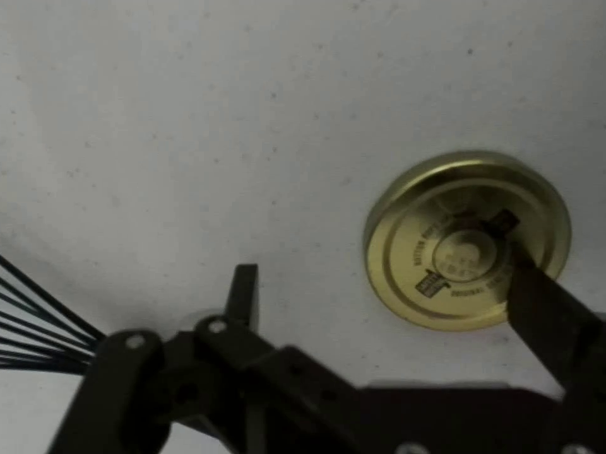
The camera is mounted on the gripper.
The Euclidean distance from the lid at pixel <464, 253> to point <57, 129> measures five inches.
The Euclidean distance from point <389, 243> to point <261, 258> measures two inches.
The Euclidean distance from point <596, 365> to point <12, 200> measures seven inches.
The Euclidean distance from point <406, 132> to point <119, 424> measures four inches.
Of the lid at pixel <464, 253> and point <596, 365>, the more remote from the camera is the lid at pixel <464, 253>.
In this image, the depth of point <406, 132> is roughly six inches.
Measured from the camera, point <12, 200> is six inches away.
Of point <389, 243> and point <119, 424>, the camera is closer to point <119, 424>.
